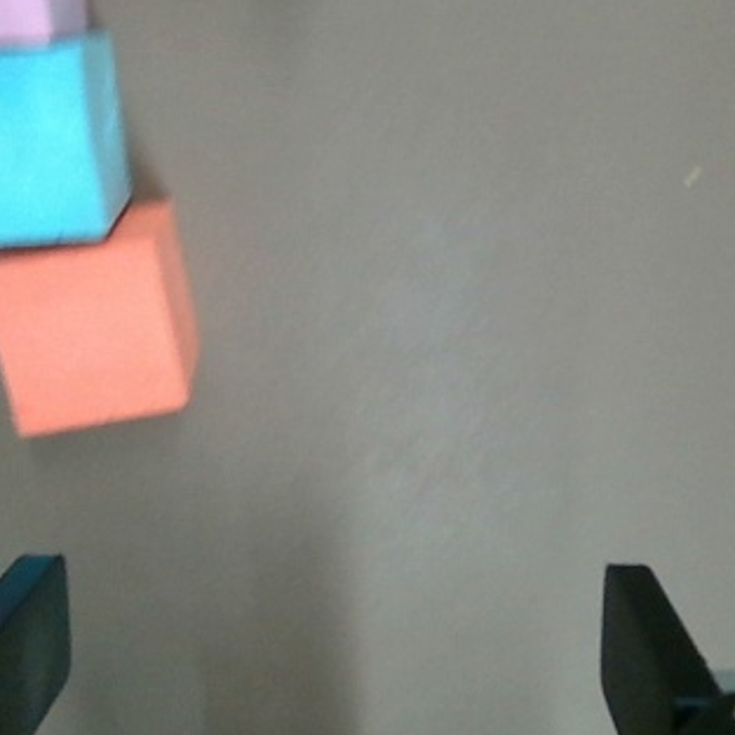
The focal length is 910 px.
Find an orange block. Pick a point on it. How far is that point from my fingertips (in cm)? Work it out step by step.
Where the fingertips would meet: at (337, 610), depth: about 16.4 cm
Orange block: at (92, 320), depth: about 30.9 cm
Forward = object depth - fingertip depth = 30.9 - 16.4 = 14.5 cm
Right of the fingertips: about -9.2 cm
Down from the fingertips: about -4.4 cm
Distance = sqrt(forward^2 + right^2 + down^2) = sqrt(14.5^2 + (-9.2)^2 + (-4.4)^2) = 17.7 cm
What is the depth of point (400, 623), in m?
0.427
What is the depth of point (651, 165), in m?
0.377
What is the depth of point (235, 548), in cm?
40.3
